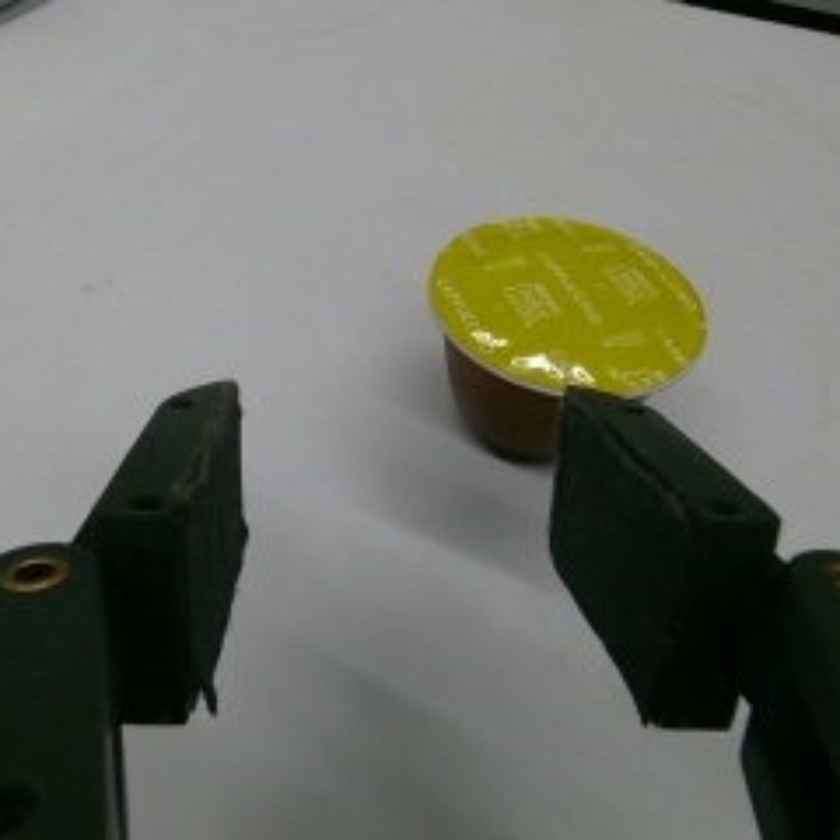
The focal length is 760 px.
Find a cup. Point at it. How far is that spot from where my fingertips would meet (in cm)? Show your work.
Where the fingertips would meet: pixel (398, 463), depth: about 11.2 cm
Cup: pixel (565, 323), depth: about 14.0 cm
Ahead = object depth - fingertip depth = 14.0 - 11.2 = 2.8 cm
Right of the fingertips: about 3.3 cm
Down from the fingertips: about -2.4 cm
Total distance = sqrt(ahead^2 + right^2 + down^2) = sqrt(2.8^2 + 3.3^2 + (-2.4)^2) = 4.9 cm
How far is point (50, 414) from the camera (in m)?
0.17
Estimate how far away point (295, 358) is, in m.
0.19
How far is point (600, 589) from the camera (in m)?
0.09
